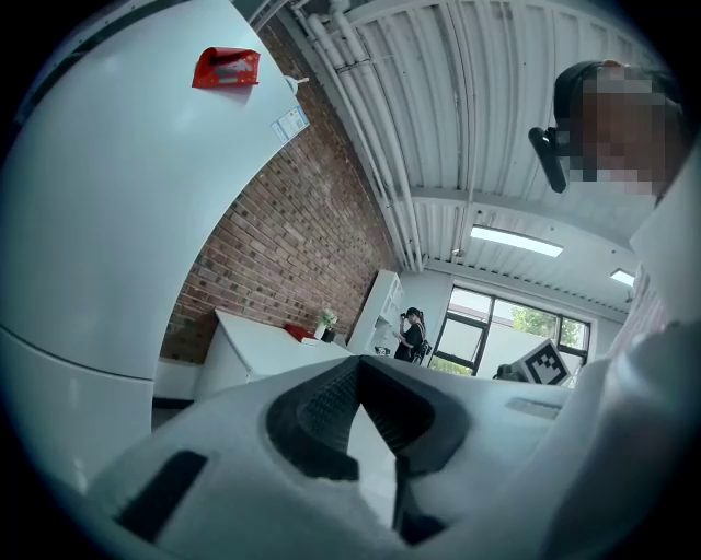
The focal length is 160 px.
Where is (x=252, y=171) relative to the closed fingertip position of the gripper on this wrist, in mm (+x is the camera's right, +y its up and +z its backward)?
(-264, 318, -217)

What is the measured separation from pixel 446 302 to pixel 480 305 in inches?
31.35

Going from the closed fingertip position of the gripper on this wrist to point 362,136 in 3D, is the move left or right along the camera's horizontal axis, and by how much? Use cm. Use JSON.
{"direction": "right", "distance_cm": 4.4}

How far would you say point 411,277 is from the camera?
11.542 feet

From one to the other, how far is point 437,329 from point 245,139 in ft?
11.246

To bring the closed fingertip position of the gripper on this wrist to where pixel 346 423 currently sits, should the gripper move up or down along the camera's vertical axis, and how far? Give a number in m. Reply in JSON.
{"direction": "down", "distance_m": 0.038}

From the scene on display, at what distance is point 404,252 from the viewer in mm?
2993

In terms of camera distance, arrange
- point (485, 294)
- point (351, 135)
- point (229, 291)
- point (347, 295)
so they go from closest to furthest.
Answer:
point (229, 291) < point (351, 135) < point (347, 295) < point (485, 294)

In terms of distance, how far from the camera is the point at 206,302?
0.747 metres

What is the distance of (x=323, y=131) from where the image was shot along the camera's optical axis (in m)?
1.083

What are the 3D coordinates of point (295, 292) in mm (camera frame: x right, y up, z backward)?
(-500, -119, -1308)

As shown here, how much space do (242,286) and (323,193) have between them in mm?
960

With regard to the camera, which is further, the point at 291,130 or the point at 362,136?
the point at 362,136

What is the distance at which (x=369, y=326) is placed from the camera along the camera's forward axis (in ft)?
7.013

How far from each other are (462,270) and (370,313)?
2189mm

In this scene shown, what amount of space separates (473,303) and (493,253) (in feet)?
3.918

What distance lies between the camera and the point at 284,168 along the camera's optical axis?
94.2 centimetres

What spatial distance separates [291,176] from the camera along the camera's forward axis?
1008 millimetres

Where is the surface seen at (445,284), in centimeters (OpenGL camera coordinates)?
(183.4, -13.9, -316.8)

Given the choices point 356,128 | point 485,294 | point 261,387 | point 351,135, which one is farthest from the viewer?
point 485,294

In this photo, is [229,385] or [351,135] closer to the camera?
[229,385]

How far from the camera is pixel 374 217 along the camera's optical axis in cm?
207.1

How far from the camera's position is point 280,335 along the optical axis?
3.500 feet

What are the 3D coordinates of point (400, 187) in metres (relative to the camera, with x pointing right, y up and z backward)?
(0.598, 1.230, -2.036)

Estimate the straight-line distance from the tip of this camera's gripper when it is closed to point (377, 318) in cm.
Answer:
211.1

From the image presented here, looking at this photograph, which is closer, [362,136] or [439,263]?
[362,136]

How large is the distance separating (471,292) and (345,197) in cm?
321.3
